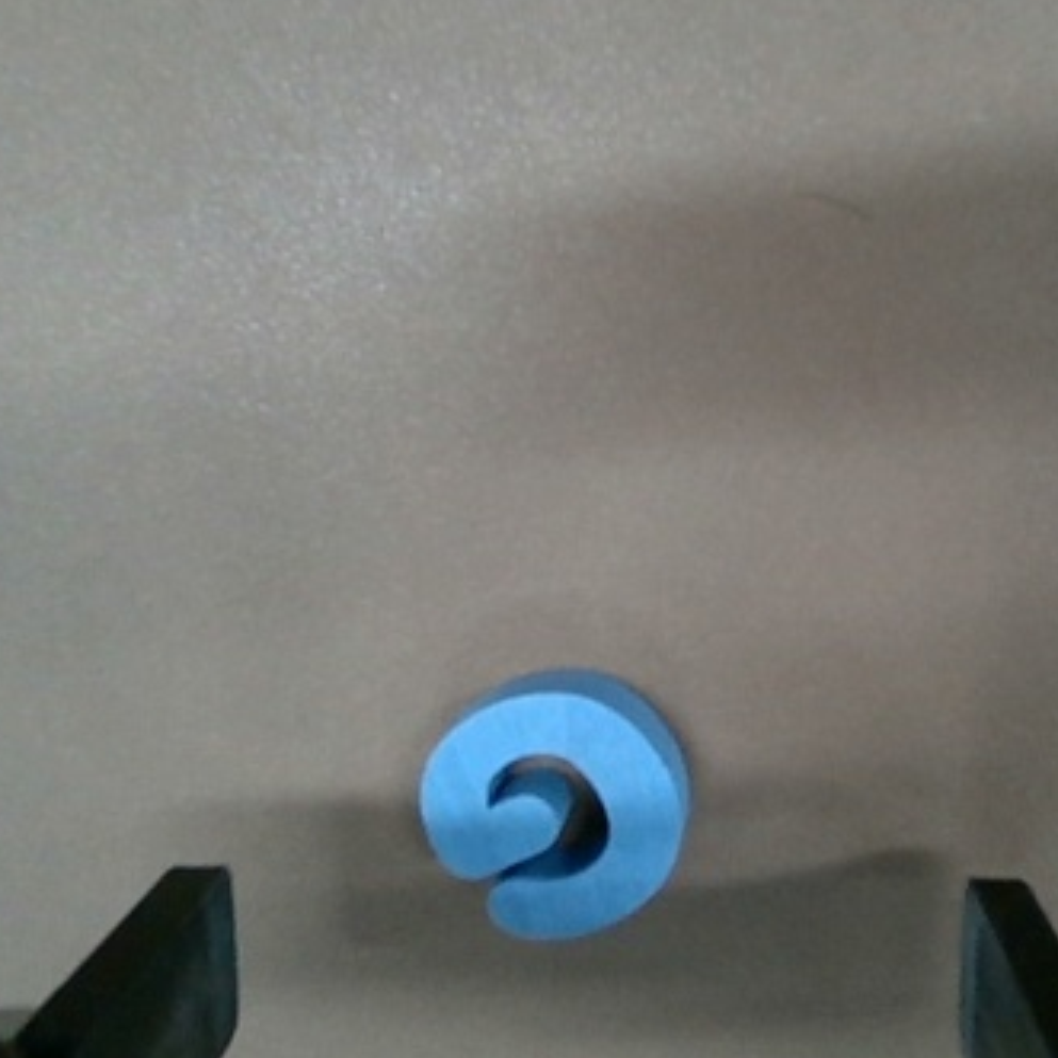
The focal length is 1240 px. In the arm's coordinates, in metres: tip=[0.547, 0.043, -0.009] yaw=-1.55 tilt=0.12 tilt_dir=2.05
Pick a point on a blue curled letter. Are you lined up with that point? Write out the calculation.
Blue curled letter: at (554, 803)
Where the gripper would land: (600, 935)
Gap right in the picture ≈ -0.004 m
Gap up in the picture ≈ 0.022 m
Picture right, in the arm's axes = (cos(yaw), sin(yaw)) = (cos(-1.55), sin(-1.55)) = (0.021, -1.000)
Picture up, in the arm's axes = (-sin(yaw), cos(yaw)) = (1.000, 0.021)
Move = gap right × picture right + gap up × picture up = -0.004 × (0.021, -1.000) + 0.022 × (1.000, 0.021) = (0.022, 0.004) m
Goal = tip + move = (0.547, 0.043) + (0.022, 0.004) = (0.569, 0.047) m
Distance to move = √(0.022² + 0.004²) = 0.022 m
Lined up (within 0.02 m)? 0.022 ≥ 0.02, so no
